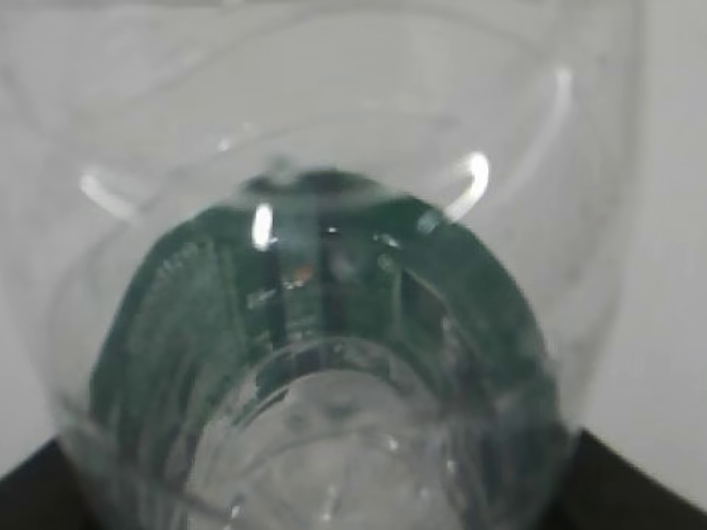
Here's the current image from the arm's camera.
Q: Can you tell how far the surface at 700,292 is from the camera?
a: 130 millimetres
b: 227 millimetres
c: 43 millimetres
d: 75 millimetres
A: b: 227 millimetres
Q: Identify the one closer to the camera: the surface at 471,521 or the surface at 98,517.
a: the surface at 471,521
b: the surface at 98,517
A: b: the surface at 98,517
Q: Say how far the surface at 18,448 is from the surface at 471,521.
a: 268 millimetres
b: 33 millimetres
c: 66 millimetres
d: 133 millimetres
A: d: 133 millimetres
